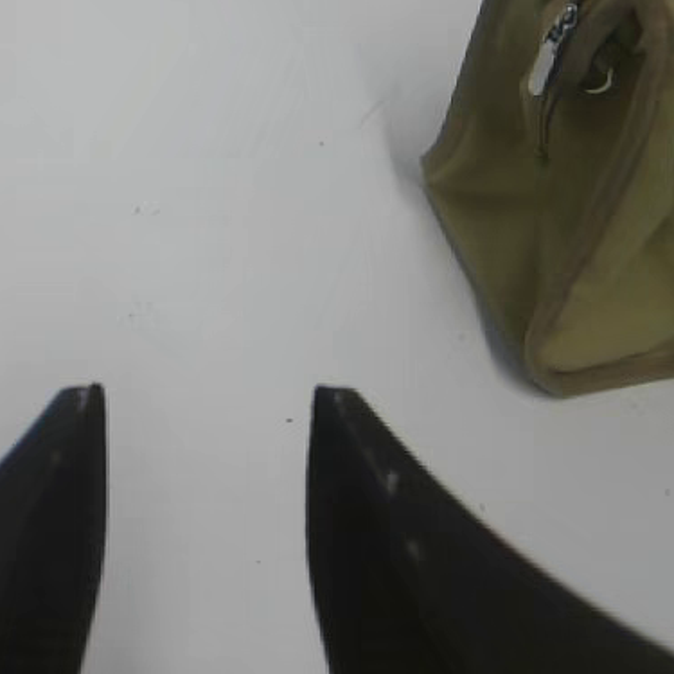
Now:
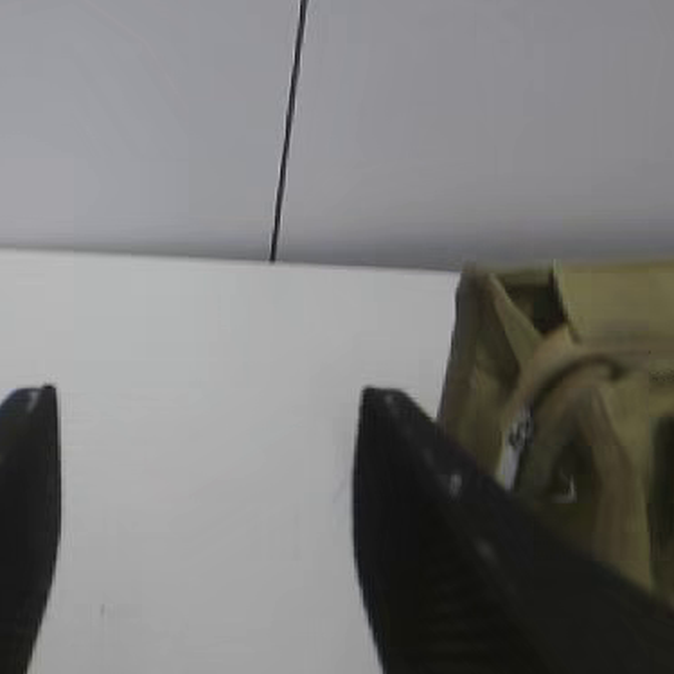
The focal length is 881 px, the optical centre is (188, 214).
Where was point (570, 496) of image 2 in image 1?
[605, 86]
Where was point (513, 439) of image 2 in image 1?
[553, 34]
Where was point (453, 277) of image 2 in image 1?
out of view
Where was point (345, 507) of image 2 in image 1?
[372, 138]
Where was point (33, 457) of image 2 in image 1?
on the gripper
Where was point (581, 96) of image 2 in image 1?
out of view
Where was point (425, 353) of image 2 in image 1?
[461, 1]
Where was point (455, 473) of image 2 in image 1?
on the gripper
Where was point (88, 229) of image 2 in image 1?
out of view
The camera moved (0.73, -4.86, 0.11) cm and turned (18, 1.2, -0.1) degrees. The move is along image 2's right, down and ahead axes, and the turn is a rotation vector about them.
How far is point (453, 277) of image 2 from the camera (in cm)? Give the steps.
In image 1: out of view, so can't triangulate
Depth ≈ 73.1 cm
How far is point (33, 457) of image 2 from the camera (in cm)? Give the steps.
In image 1: it moves with the camera, so can't triangulate
Depth ≈ 10.2 cm
